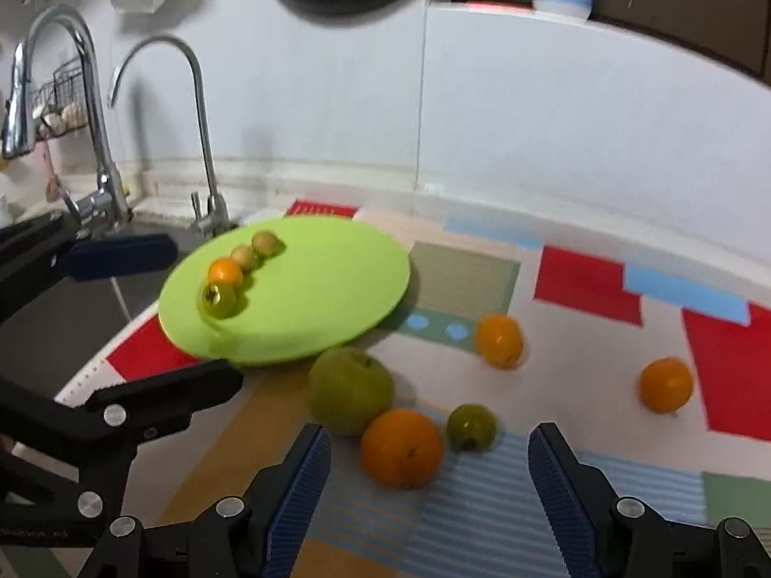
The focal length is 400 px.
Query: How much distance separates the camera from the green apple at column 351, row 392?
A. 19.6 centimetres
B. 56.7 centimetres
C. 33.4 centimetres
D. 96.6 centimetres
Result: A
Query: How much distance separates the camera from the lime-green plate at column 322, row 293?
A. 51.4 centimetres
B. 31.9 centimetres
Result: B
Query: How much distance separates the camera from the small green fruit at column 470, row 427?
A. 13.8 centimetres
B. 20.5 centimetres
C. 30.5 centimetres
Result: B
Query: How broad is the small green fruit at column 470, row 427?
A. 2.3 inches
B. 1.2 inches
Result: B
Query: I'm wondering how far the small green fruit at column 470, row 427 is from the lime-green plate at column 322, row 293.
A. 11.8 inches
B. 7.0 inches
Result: B
